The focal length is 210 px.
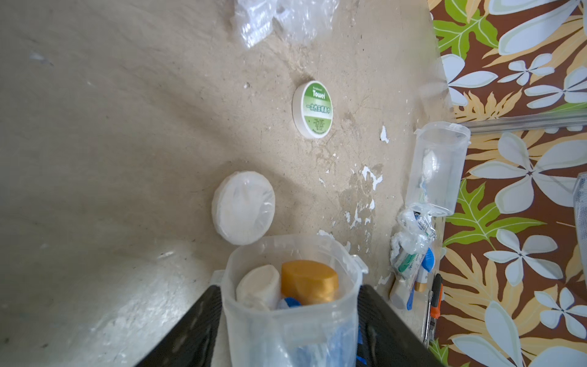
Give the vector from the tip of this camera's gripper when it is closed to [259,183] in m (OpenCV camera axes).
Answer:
(-0.023, -0.049, 0.050)

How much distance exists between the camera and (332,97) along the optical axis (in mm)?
212

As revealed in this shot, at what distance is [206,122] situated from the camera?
0.409ft

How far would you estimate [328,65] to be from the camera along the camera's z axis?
0.204m

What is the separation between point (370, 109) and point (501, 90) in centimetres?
62.0

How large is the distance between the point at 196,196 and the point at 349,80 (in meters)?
0.199

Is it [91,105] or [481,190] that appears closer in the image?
[91,105]

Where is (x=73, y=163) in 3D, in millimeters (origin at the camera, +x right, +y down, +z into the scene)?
(-93, -7, 87)

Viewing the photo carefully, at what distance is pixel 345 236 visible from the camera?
0.795 feet

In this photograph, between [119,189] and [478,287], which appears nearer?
[119,189]

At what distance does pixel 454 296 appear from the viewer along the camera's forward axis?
0.646m

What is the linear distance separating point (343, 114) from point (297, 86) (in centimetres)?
7.2

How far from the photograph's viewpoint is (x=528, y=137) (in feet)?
2.145

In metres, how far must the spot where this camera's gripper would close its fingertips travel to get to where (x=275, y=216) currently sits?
0.076

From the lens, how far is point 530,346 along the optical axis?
1.701ft

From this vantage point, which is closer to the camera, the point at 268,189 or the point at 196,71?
the point at 196,71

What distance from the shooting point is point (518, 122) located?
2.176ft

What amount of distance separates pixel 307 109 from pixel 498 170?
32.84 inches

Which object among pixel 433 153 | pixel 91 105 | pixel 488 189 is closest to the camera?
pixel 91 105

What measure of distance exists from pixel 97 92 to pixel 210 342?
0.112m

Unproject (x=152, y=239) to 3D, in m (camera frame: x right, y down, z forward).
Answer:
(-0.074, 0.029, 0.109)

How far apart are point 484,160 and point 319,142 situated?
2.672 feet

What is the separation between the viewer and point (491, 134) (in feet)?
2.365

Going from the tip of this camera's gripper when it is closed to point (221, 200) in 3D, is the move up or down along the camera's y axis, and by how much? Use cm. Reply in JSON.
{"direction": "up", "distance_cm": 4.0}

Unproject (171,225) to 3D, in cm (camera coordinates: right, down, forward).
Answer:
(-6.7, 2.3, 11.4)

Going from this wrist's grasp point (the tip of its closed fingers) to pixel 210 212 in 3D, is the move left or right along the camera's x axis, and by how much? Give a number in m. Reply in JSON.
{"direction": "left", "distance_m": 0.051}

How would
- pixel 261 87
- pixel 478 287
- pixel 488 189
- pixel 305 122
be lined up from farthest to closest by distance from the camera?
1. pixel 488 189
2. pixel 478 287
3. pixel 305 122
4. pixel 261 87
